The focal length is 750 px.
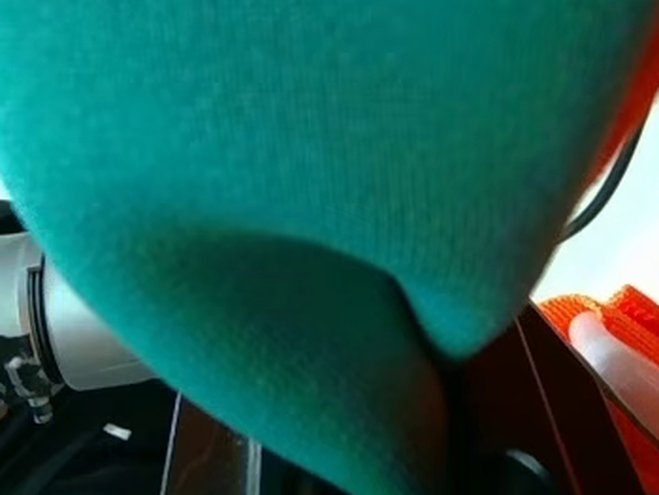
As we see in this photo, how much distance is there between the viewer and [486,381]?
0.067 meters

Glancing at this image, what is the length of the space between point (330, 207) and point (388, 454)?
21 millimetres

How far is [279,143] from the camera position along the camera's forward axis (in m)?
0.051

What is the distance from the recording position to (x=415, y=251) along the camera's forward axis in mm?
57

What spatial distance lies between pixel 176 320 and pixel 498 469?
0.094ft

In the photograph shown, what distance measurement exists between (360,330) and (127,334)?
0.72 inches

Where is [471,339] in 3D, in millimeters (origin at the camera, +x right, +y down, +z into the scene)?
(12, 8, 64)

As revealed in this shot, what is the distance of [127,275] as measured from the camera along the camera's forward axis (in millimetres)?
56

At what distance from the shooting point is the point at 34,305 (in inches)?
10.30

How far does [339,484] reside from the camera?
63mm

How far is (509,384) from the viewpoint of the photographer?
0.067 meters

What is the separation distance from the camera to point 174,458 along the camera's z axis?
0.063 m

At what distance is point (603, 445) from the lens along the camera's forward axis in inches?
2.57

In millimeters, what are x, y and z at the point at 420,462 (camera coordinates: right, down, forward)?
(7, 17, 63)

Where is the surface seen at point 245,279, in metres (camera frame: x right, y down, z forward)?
(-0.006, 0.002, 0.056)

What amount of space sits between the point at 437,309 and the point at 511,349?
0.014m
